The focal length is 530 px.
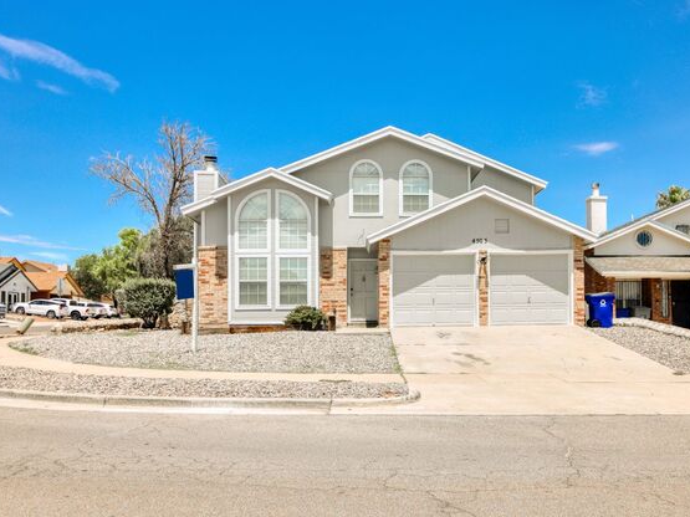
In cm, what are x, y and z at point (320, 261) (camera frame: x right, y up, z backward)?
(-86, -11, -1838)

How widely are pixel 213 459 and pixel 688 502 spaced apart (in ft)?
14.5

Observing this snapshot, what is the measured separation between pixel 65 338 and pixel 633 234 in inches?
831

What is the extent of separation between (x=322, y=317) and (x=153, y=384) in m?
8.24

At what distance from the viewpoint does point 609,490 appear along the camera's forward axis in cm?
486

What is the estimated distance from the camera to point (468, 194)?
16.4 m

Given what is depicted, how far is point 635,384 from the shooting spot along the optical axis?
10.3 meters

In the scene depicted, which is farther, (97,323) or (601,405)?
(97,323)

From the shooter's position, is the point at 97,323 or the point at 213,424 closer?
the point at 213,424

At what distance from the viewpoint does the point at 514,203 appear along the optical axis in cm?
1647

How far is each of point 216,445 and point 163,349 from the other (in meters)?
7.99

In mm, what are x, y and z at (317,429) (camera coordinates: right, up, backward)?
(-358, -2233, -6955)

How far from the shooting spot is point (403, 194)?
19.0 meters

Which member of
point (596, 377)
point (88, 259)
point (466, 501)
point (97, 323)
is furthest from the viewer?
point (88, 259)

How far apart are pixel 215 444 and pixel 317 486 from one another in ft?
5.96

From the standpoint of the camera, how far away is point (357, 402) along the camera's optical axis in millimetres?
8326

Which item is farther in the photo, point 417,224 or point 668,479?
point 417,224

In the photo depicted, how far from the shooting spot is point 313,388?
9.08m

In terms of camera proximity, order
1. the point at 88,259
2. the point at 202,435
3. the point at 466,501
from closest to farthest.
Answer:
the point at 466,501
the point at 202,435
the point at 88,259

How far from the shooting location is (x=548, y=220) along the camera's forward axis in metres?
16.4

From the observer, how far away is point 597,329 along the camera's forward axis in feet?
51.2

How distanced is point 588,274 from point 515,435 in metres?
15.7

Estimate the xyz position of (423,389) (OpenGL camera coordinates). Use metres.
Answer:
(1.40, -2.34, -9.55)
